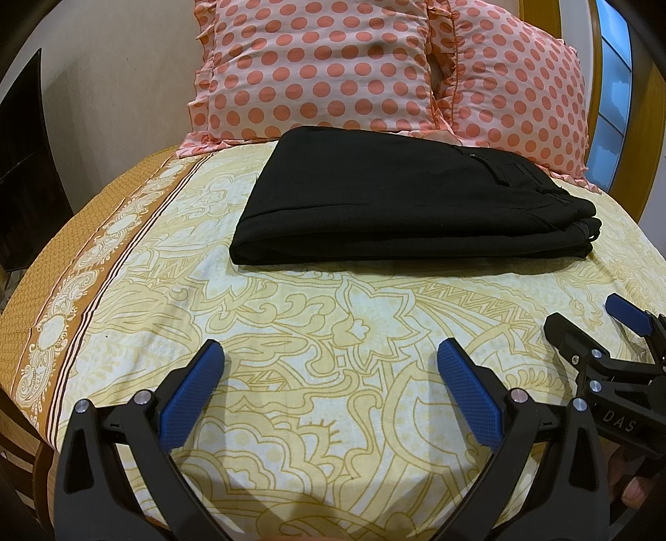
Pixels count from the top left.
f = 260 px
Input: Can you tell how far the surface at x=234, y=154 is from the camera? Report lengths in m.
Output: 0.348 m
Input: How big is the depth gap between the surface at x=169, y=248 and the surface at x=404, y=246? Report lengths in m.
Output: 0.030 m
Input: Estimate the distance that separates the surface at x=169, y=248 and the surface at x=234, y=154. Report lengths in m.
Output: 0.239 m
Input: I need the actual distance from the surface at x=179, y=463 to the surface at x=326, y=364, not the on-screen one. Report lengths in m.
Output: 0.085 m
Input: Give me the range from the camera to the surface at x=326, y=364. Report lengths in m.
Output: 0.112 m
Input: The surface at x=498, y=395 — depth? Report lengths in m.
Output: 0.064 m
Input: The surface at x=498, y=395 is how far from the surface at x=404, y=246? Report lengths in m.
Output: 0.098 m
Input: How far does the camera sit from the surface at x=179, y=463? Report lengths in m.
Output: 0.070 m
